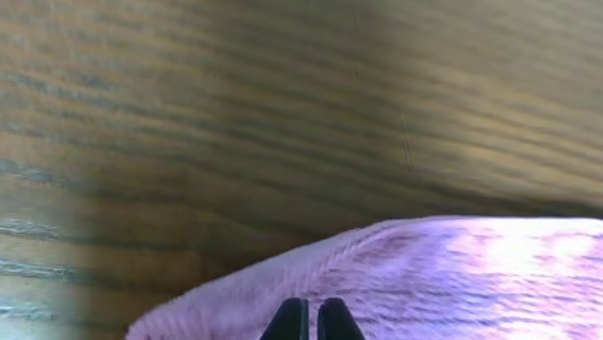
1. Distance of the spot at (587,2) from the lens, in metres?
I'd estimate 0.175 m.
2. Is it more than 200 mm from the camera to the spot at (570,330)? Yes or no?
No.
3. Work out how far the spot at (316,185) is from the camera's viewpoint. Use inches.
5.3 in, roughly.
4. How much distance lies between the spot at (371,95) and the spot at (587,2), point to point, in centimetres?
That's roughly 10.3 cm.
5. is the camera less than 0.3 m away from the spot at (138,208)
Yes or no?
Yes.
